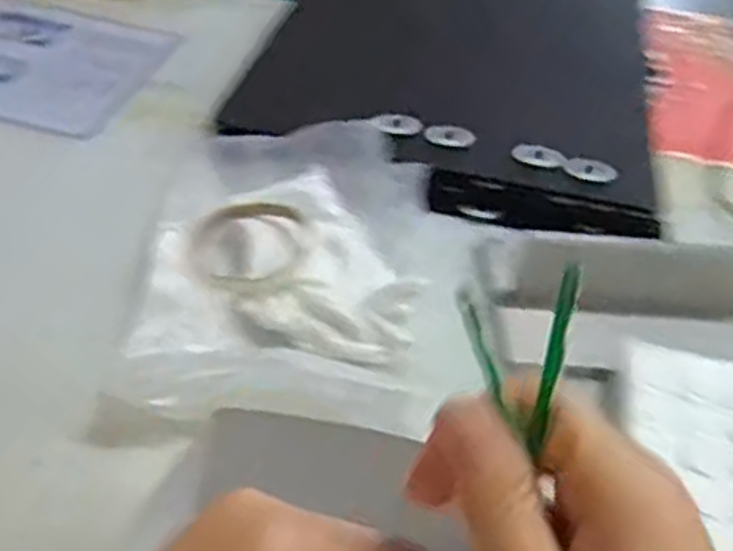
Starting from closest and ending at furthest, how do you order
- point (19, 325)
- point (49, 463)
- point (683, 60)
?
point (49, 463)
point (19, 325)
point (683, 60)

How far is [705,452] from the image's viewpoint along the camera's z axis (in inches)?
21.26

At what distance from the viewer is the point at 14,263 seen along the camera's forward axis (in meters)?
0.637

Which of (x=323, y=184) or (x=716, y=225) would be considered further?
(x=716, y=225)

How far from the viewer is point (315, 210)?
678 millimetres

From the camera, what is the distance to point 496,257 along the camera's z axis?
69.7cm

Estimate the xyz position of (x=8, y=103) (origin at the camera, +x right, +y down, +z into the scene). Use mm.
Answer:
(-309, -149, 793)

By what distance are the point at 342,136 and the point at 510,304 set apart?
0.179 m

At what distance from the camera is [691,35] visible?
1074 mm

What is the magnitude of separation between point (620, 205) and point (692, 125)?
0.216m

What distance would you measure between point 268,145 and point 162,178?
83mm

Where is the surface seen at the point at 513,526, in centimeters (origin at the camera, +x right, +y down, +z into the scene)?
(3.7, 6.3, 23.6)

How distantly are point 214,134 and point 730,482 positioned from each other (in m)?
0.432

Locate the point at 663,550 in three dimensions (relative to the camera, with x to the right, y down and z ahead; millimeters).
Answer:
(68, 63, 220)

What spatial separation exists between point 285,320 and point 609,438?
1.301 ft

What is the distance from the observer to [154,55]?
34.81 inches

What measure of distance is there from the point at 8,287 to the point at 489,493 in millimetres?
482

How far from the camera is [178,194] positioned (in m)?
0.690

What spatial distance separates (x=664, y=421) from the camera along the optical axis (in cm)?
55.3

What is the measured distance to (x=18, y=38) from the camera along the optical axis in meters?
0.882

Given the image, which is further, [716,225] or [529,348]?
[716,225]

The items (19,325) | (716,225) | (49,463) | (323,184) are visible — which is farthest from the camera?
(716,225)

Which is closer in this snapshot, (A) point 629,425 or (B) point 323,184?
(A) point 629,425
